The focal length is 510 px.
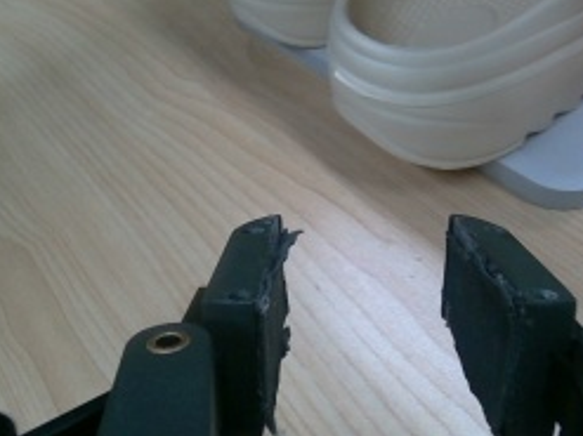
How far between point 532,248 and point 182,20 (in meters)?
0.25

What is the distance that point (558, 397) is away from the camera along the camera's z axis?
0.237 feet

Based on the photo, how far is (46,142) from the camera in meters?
0.29

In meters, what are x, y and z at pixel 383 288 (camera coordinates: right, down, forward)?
(0.036, 0.027, 0.195)

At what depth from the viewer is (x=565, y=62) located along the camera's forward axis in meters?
0.17

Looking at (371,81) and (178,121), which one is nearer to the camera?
(371,81)

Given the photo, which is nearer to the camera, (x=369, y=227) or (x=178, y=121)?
(x=369, y=227)

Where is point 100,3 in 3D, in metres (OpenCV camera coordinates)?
(-0.131, -0.149, 0.367)

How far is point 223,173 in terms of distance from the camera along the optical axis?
0.815 feet

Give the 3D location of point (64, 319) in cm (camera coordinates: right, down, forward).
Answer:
(-9.6, 4.4, 22.4)

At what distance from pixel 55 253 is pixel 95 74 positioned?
128 mm

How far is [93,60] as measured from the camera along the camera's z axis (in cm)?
33.0

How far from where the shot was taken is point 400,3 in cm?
20.8

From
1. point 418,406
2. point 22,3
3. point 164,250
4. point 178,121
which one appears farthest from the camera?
point 22,3

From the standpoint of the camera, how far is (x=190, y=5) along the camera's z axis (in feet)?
1.11

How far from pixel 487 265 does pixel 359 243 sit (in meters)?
0.13

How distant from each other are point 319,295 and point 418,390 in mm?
52

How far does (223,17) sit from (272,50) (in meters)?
0.05

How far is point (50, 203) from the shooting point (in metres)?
0.27

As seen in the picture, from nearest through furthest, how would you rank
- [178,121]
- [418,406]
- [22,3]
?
[418,406], [178,121], [22,3]

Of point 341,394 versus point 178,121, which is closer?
point 341,394

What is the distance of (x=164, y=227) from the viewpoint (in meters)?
0.24

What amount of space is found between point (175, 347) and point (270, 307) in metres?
0.02
